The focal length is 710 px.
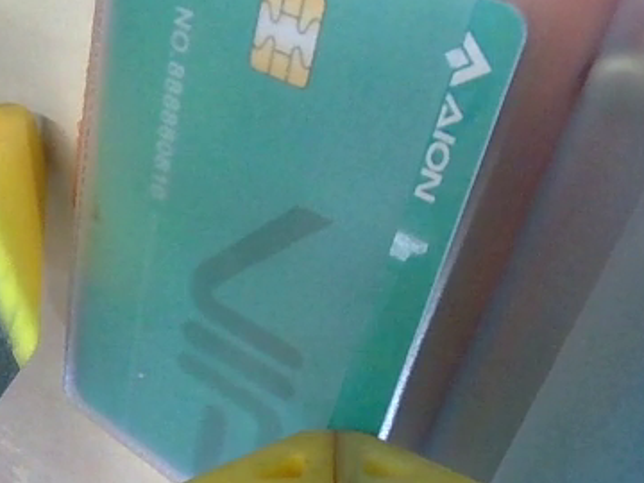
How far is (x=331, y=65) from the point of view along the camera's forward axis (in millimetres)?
78

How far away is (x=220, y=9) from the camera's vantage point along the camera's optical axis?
8.3 centimetres

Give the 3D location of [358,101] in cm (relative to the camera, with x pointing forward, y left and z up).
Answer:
(7.8, -0.4, 1.6)

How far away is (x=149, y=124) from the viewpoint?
9.5cm

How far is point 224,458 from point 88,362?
0.096ft

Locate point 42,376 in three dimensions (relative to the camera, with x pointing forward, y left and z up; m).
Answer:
(0.153, 0.060, -0.029)

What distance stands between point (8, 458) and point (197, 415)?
0.09 meters

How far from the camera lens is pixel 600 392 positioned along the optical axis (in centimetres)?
8.1

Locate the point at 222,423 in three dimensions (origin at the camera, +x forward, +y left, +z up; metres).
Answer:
(0.106, 0.015, -0.027)

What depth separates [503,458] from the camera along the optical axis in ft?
0.29

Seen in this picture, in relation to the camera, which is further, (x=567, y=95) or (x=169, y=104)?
(x=169, y=104)

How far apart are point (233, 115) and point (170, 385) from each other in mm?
45

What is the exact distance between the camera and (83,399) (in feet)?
0.40

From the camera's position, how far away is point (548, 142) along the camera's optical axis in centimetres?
7.3

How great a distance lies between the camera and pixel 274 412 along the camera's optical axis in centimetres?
10.0

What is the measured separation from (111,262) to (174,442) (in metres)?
0.03

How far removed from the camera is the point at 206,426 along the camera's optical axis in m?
0.11

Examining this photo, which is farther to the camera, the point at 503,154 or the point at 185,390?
the point at 185,390

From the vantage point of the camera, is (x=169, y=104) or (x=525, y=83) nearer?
(x=525, y=83)
